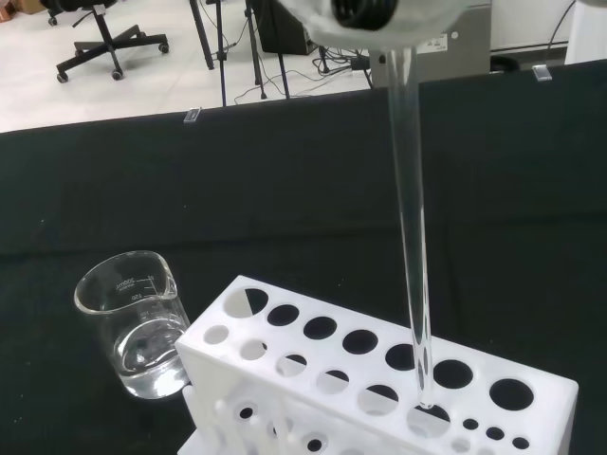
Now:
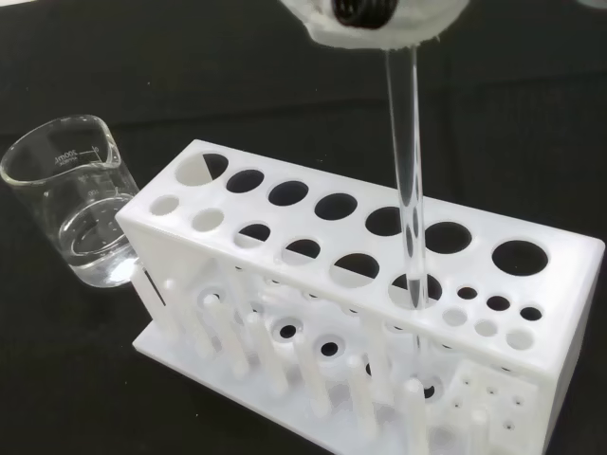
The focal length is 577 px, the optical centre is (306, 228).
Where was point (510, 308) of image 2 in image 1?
[504, 438]
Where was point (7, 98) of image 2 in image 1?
[56, 215]
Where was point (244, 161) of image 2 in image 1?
[281, 297]
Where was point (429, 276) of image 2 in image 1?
[438, 407]
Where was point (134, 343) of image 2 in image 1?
[178, 452]
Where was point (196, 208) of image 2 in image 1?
[243, 338]
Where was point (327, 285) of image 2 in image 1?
[356, 413]
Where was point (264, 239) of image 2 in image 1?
[301, 369]
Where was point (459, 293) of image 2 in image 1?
[464, 424]
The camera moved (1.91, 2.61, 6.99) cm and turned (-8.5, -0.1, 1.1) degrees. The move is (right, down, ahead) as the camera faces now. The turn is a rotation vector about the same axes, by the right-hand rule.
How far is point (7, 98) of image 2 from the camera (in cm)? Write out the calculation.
In image 1: (56, 215)
Lens distortion: small
Corrected for the turn = (56, 215) rotated by (8.5, 0.1, -1.1) degrees = (53, 133)
Disparity in x = 53 - 7 = 46 px
Pixels from centre = 53 - 306 = -253 px
Depth = (focal length * move right - pixels from centre * move ahead) / disparity = (577 * 1.91 - (-253) * 6.99) / 46 = (1102.07 - (-1768.47)) / 46 = 2870.54 / 46 = 62.4 cm
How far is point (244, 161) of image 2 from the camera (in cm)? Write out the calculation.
In image 1: (281, 297)
Lens distortion: small
Corrected for the turn = (281, 297) rotated by (8.5, 0.1, -1.1) degrees = (283, 212)
Disparity in y = 212 - 161 = 51 px
Pixels from centre = 212 - 228 = -16 px
Depth = (focal length * move down - pixels from centre * move ahead) / disparity = (577 * 2.61 - (-16) * 6.99) / 51 = (1505.97 - (-111.84)) / 51 = 1617.81 / 51 = 31.7 cm
